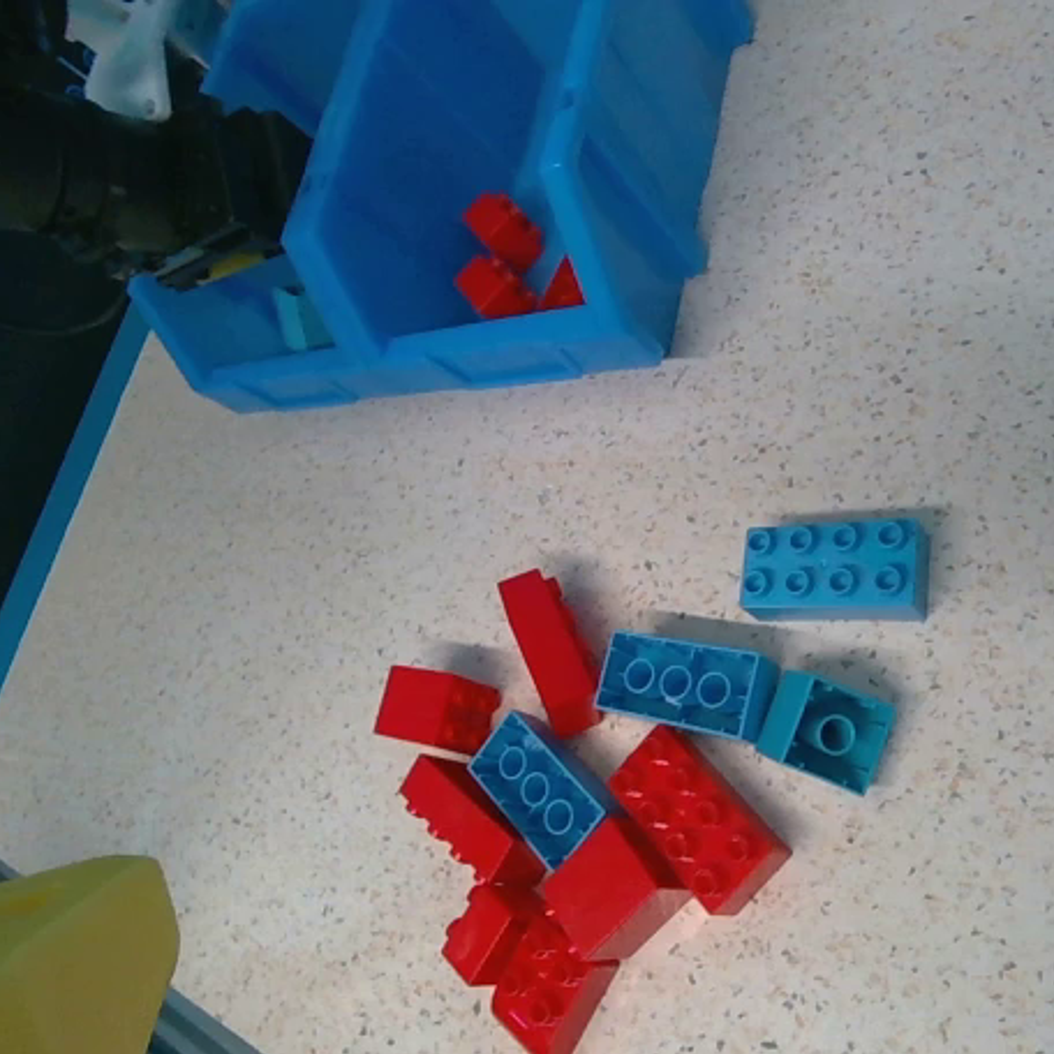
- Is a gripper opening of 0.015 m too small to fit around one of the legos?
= Yes
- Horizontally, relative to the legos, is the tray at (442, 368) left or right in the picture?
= left
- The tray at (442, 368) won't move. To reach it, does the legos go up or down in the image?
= up
